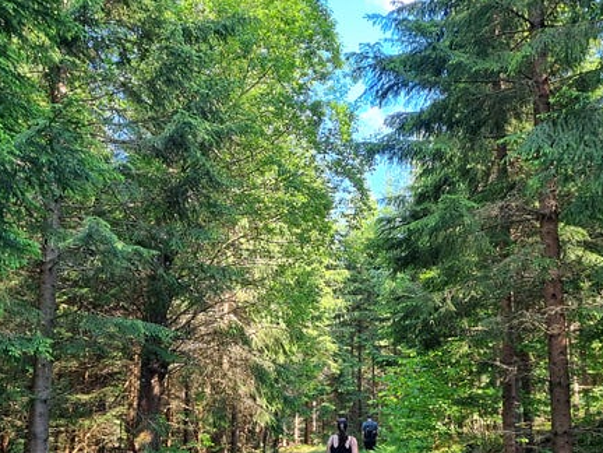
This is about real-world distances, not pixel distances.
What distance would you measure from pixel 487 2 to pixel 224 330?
940cm

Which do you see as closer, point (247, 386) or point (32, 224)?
point (32, 224)

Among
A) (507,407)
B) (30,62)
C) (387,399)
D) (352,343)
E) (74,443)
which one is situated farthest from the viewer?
(352,343)

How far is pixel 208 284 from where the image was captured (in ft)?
40.4

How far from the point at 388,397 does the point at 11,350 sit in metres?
8.79

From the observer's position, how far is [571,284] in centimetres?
963

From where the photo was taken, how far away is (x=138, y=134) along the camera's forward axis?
1125cm

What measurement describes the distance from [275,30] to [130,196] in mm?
6031

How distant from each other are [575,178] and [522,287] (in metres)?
2.28

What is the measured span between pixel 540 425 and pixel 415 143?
13496 mm

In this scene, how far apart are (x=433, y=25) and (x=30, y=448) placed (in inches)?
395

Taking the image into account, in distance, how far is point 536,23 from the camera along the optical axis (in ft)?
26.9

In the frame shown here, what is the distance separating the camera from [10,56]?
260 inches

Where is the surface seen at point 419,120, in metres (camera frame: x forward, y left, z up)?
(10.78, -2.35, 2.05)

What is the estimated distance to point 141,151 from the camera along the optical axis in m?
10.6

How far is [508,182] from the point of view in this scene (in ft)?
31.8

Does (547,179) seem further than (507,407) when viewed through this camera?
No

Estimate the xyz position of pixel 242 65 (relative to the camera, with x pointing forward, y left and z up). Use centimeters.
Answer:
(1440, 140, 397)

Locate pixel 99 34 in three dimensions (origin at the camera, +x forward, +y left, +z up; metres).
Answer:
(10.28, 3.40, 3.25)

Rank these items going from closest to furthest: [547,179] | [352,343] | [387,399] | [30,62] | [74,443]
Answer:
[547,179] < [30,62] < [387,399] < [74,443] < [352,343]

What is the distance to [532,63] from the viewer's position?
8.23m

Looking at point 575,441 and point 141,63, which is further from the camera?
point 575,441

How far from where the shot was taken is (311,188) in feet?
43.3
